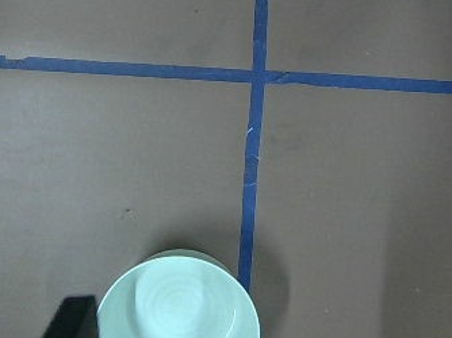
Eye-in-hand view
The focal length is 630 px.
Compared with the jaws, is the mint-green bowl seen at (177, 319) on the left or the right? left
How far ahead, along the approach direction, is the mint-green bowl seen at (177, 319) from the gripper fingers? 311 millimeters more.
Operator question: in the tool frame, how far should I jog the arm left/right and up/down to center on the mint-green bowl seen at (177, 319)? The gripper should go 62 millimeters left and 160 millimeters down.
